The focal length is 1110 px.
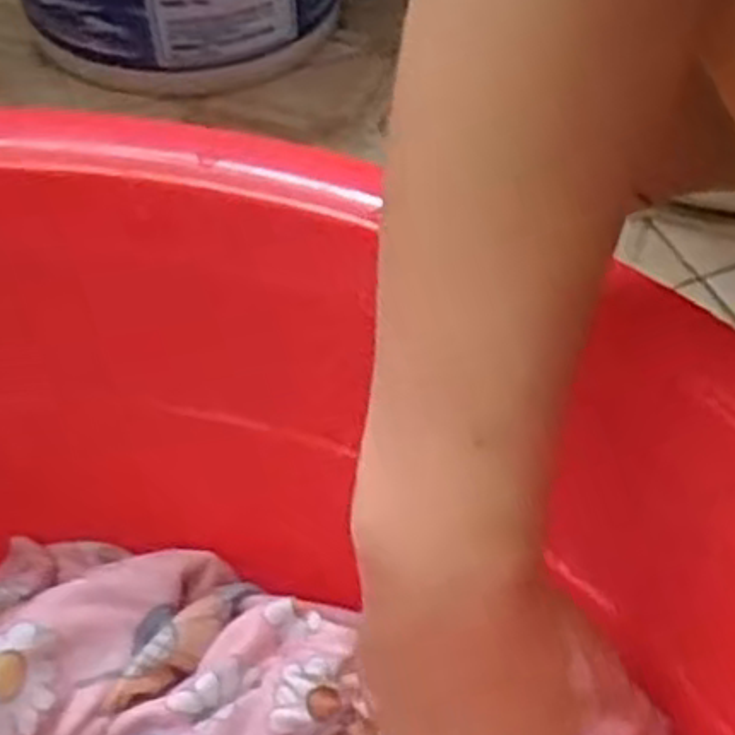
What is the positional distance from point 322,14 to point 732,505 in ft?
1.819

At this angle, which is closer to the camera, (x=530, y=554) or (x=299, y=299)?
(x=530, y=554)

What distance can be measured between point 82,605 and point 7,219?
0.157 metres

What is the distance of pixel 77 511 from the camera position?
0.492 meters

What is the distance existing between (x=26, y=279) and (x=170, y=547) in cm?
13.5

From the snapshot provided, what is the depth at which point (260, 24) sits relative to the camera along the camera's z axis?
2.458 ft

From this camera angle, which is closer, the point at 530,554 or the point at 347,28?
the point at 530,554

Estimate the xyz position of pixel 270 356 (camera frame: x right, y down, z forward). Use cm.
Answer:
(-3.5, -0.4, 42.7)

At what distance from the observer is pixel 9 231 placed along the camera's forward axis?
1.338 feet

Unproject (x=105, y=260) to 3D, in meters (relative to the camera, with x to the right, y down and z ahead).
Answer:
(-0.093, -0.038, 0.416)

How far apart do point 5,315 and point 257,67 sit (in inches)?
15.37

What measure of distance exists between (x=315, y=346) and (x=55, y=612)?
0.496 ft

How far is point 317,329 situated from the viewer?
0.413 metres

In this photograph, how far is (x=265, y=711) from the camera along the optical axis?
44.4cm

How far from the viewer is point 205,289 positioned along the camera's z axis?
415mm

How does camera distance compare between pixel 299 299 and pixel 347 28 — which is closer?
pixel 299 299

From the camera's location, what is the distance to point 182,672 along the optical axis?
1.529 ft

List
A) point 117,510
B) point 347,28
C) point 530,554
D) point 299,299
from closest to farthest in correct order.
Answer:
point 530,554 → point 299,299 → point 117,510 → point 347,28

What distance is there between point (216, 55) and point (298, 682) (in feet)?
1.507

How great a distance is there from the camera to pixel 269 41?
0.765 m

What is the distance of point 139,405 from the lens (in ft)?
1.499

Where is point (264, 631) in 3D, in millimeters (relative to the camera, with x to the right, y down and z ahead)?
(-40, 105, 450)

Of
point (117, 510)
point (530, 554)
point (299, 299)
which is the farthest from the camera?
point (117, 510)
